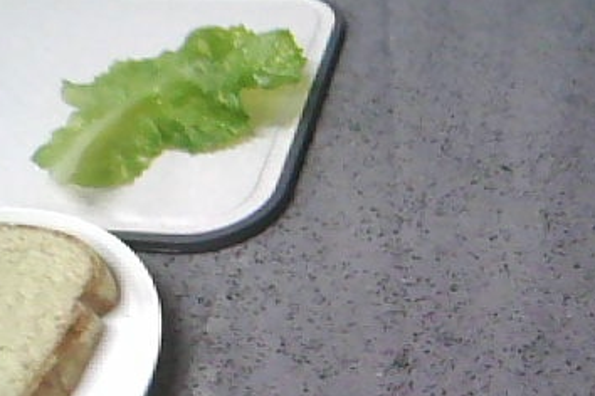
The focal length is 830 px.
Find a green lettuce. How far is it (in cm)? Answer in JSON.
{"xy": [172, 101], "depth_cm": 42.9}
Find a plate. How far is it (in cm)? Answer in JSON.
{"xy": [110, 395], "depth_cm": 31.1}
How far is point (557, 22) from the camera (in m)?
0.513
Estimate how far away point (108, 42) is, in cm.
51.0
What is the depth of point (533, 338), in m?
0.332
